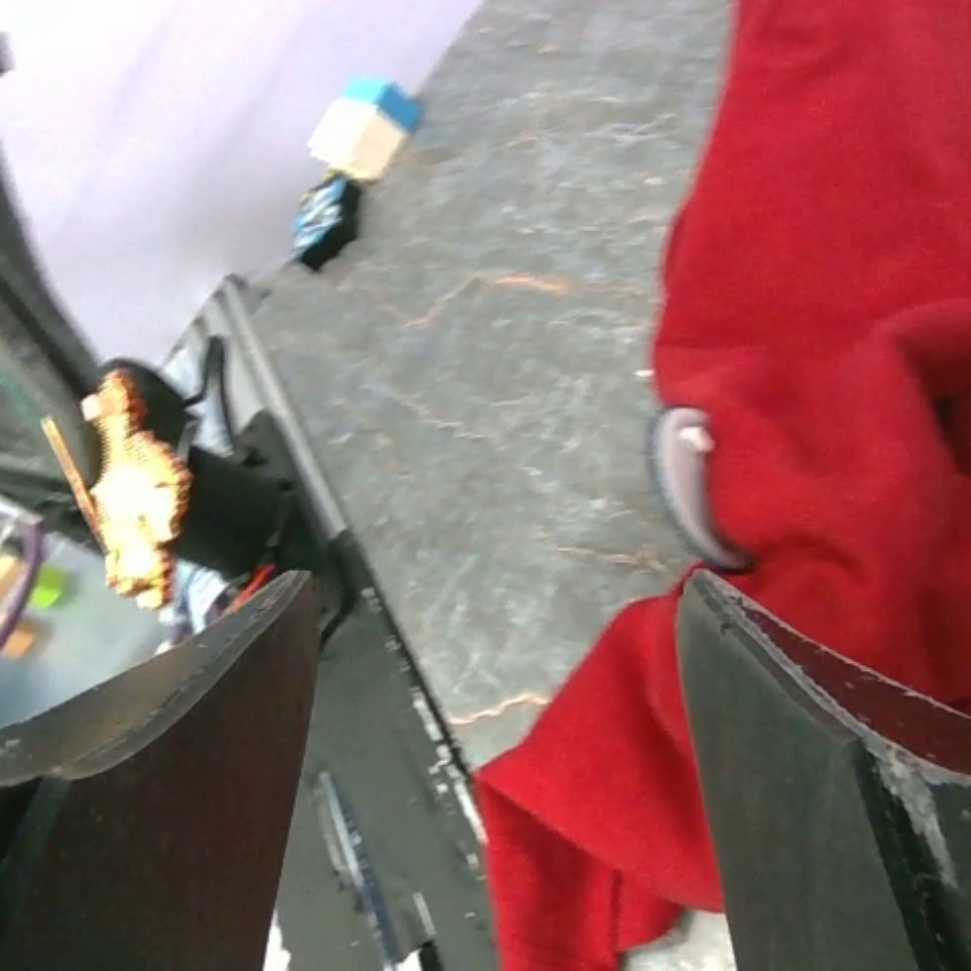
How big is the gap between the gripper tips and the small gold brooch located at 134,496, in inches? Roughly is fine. 3 inches
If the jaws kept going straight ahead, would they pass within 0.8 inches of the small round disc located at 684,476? no
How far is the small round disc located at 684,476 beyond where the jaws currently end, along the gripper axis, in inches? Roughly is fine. 2 inches
